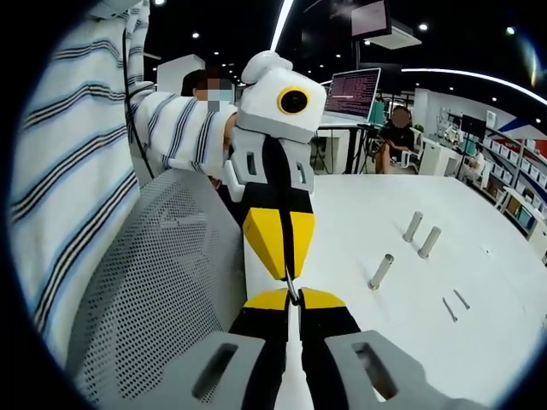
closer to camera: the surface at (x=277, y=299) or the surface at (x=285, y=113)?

surface at (x=277, y=299)

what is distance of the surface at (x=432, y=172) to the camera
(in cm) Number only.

239.4

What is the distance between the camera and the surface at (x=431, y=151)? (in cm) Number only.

236.3

